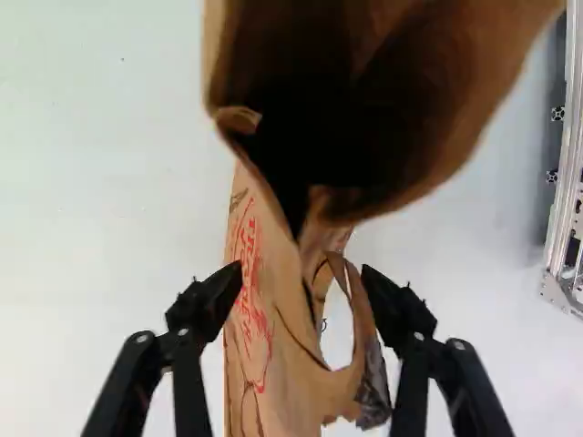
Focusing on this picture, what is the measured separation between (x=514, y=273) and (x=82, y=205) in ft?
2.47

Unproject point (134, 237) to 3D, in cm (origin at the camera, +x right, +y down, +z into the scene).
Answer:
(-26.8, 1.5, 35.3)

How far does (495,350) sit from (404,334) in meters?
0.54

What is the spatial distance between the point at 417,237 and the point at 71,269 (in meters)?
0.59

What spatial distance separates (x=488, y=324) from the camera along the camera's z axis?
43.3 centimetres

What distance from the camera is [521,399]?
51.8 cm

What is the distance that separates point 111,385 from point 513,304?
609 mm

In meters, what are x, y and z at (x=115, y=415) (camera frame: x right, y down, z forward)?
(-0.068, 0.070, 0.078)

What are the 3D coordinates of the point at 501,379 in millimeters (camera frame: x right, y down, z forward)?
(472, 354, 488)

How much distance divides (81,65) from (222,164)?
8.57 inches

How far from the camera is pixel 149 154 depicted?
0.32 m

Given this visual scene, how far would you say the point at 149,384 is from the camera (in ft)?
0.35

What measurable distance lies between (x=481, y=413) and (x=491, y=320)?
0.49 metres

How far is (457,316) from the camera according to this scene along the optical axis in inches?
16.68

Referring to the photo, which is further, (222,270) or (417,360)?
(222,270)

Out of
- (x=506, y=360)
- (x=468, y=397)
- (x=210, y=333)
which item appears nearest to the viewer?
(x=468, y=397)

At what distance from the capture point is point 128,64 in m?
0.28

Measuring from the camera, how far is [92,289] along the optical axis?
38.0 centimetres

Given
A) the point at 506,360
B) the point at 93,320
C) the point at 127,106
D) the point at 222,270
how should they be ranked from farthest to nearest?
the point at 506,360, the point at 93,320, the point at 127,106, the point at 222,270

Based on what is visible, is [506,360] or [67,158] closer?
[67,158]

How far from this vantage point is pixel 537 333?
449mm

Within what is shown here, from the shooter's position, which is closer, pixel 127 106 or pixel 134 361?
pixel 134 361

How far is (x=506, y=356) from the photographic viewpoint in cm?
46.4
